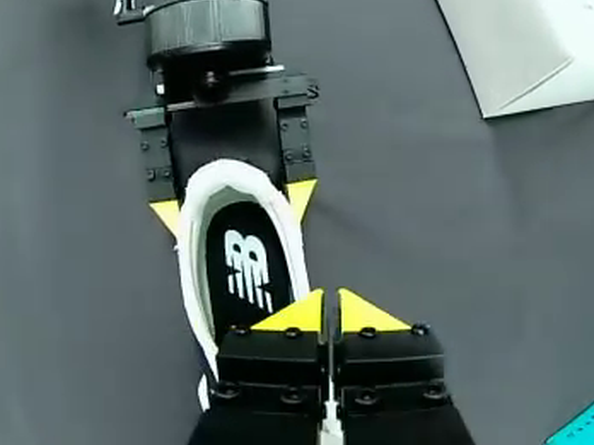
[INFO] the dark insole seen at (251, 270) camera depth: 25.0cm.
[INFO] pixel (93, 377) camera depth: 27.0cm.
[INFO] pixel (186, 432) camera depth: 27.3cm.
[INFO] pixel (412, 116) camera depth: 30.9cm.
